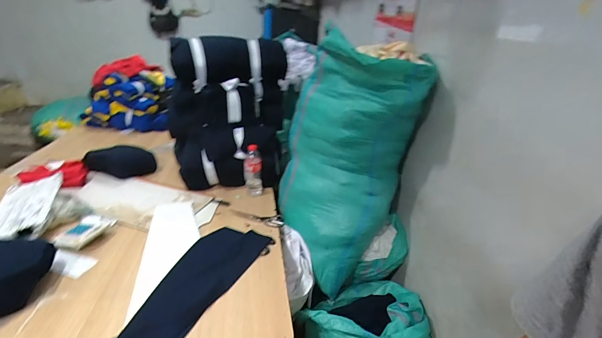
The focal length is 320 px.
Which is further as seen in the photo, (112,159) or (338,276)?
(112,159)

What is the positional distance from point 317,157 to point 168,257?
611 mm

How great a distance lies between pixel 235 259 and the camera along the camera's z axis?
1.027 metres

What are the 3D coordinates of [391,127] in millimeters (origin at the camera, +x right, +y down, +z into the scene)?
(303, -138, 1064)

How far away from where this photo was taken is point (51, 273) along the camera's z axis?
2.931ft

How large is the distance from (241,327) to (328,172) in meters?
0.613

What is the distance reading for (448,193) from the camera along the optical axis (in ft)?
3.529

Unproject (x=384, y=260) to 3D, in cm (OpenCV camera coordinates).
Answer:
(34.8, 37.8, 131.2)

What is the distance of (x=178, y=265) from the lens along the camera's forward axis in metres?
0.967

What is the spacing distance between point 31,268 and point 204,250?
451 millimetres

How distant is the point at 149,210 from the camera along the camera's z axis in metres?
1.353

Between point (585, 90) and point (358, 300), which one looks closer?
point (585, 90)

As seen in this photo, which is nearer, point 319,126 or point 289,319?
point 289,319

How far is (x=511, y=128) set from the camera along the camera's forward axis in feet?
3.155

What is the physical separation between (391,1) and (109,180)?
4.797 feet

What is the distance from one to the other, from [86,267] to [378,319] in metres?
0.984

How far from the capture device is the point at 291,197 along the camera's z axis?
50.47 inches

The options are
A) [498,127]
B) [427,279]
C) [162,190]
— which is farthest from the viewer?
[162,190]

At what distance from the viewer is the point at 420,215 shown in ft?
3.787

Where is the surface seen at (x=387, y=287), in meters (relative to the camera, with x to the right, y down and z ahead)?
(0.349, 0.479, 1.280)

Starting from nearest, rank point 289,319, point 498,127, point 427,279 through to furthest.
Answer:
point 289,319 < point 498,127 < point 427,279

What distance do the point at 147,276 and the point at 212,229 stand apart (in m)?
0.275

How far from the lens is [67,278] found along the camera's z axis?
0.891 m
